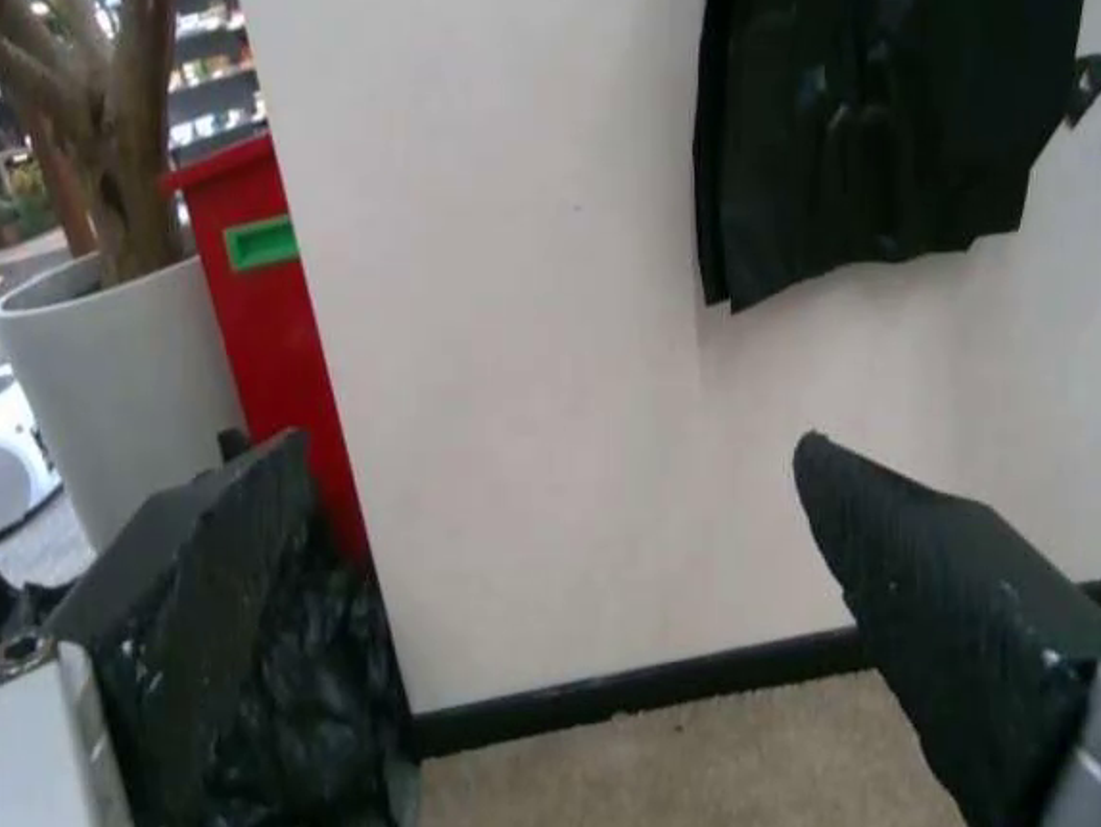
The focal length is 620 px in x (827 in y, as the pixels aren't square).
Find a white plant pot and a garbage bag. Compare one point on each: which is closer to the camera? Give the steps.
White plant pot: pixel (121, 369), depth ≈ 81.3 cm
Garbage bag: pixel (875, 121), depth ≈ 53.8 cm
Compare the depths: 53.8 < 81.3
Answer: garbage bag
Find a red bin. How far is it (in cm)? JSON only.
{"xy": [231, 189], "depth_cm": 72.7}
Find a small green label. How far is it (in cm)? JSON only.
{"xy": [261, 244], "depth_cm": 74.5}
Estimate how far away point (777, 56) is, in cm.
51.1
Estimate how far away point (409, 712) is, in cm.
80.6
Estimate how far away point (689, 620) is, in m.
0.766
